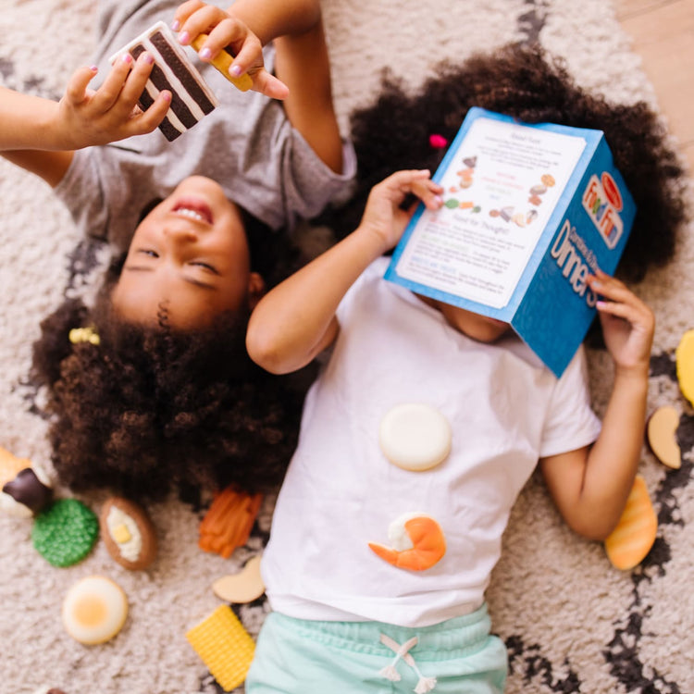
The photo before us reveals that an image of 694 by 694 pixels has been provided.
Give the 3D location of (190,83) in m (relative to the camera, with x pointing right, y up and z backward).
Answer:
(-0.13, 0.22, -0.57)

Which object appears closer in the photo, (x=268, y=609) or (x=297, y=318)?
(x=297, y=318)

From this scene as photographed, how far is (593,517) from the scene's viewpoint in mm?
826

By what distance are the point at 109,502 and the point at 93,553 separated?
0.08 meters

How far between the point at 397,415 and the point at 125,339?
12.9 inches

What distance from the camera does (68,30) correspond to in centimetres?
97

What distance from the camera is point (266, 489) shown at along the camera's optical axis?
92 cm

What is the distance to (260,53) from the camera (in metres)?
0.61

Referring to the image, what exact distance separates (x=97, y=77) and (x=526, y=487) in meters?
0.76

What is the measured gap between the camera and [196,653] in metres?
0.89

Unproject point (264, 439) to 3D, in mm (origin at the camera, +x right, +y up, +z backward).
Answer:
(-103, -115, -836)

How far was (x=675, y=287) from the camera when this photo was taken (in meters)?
0.89

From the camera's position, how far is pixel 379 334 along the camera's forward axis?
2.72ft

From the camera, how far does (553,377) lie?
83 centimetres

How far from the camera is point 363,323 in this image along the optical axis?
836mm

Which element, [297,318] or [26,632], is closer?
[297,318]

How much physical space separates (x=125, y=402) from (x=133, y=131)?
34cm

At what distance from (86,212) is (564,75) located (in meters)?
0.62

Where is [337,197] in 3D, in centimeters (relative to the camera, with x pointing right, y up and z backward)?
(-1, 21, -93)

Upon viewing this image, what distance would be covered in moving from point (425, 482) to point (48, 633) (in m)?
0.55
